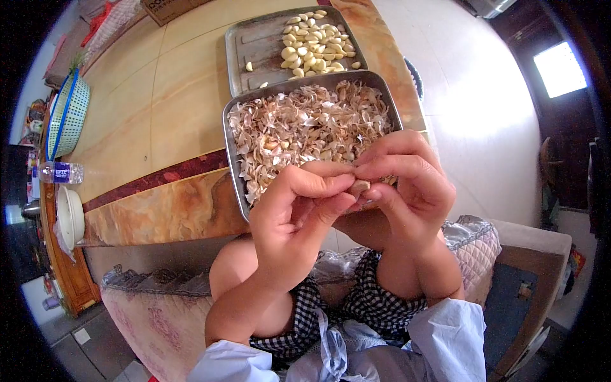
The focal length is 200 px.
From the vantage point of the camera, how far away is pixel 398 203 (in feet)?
0.41

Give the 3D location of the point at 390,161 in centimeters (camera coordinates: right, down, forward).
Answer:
(5.1, -1.6, 10.8)

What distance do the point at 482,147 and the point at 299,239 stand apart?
1.22 m

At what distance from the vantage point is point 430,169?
10.6cm

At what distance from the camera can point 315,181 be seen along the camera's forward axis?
111 millimetres

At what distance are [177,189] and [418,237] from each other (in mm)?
362

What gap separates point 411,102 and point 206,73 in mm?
396

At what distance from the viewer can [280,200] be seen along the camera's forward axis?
0.11 m

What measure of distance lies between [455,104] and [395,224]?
1.08 metres

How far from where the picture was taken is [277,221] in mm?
122

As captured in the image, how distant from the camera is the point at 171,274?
1.802ft

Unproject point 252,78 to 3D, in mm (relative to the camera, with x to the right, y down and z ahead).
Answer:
(-91, -192, 293)

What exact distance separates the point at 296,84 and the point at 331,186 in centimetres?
22.4

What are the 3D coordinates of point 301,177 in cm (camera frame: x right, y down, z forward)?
(-0.2, -0.6, 11.1)

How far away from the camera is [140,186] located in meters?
0.30

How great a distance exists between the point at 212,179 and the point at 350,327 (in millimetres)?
395

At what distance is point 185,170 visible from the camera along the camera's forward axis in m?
0.30

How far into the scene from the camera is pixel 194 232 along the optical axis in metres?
0.30
